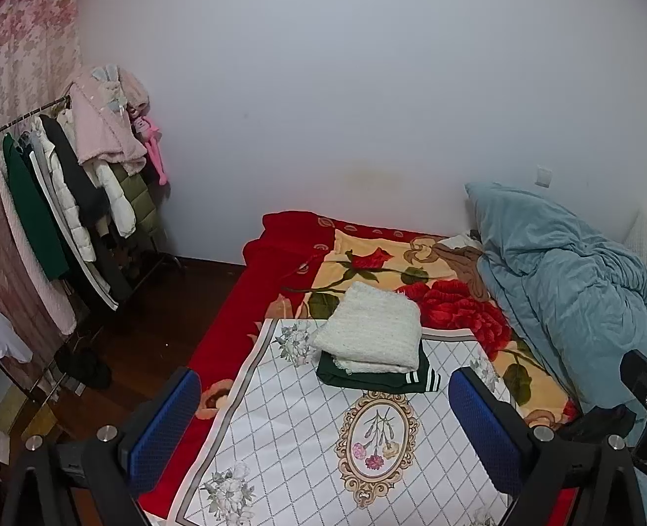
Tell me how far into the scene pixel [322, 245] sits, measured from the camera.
1.36 m.
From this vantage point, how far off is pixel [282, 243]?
1.35 m.
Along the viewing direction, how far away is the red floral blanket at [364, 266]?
1.27 m.
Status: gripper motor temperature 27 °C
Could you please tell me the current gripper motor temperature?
The gripper motor temperature is 27 °C.
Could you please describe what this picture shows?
A bedroom is seen from above a gripper, with folded items lying on a patterned cloth over a bed, rumpled bedding to the right and a rack of clothes to the left.
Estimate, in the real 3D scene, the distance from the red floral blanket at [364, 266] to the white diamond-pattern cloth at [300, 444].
0.79 m.
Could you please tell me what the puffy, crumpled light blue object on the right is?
A duvet
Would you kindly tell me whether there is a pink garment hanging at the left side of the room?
Yes, a pink garment is hanging there.
